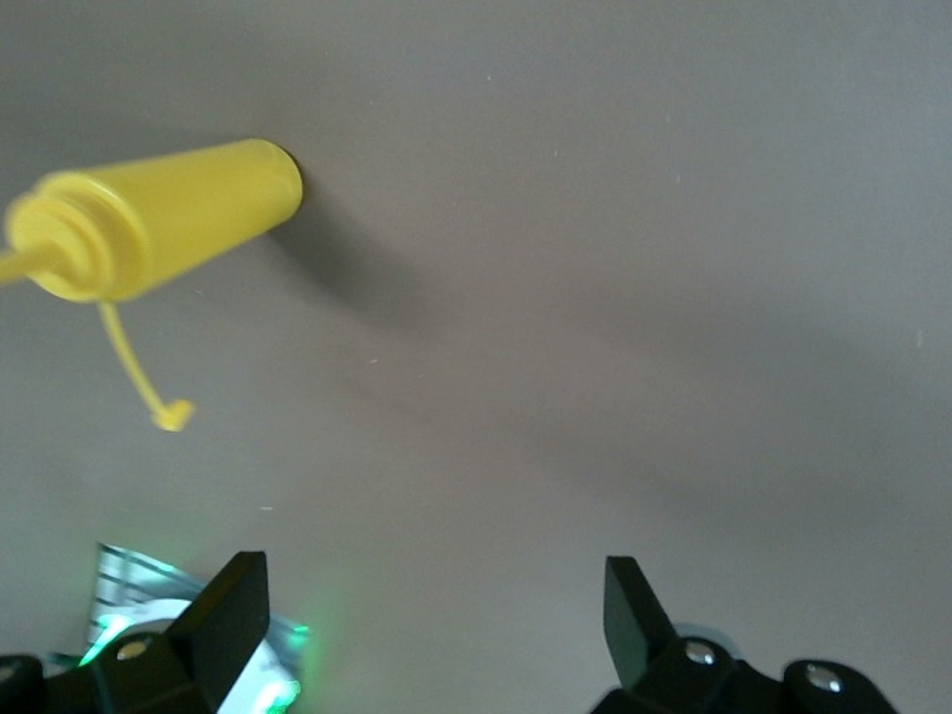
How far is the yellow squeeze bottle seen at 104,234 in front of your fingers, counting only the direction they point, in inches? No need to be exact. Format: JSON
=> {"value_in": 2}
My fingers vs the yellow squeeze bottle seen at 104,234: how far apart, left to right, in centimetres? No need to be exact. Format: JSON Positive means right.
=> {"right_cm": -12}
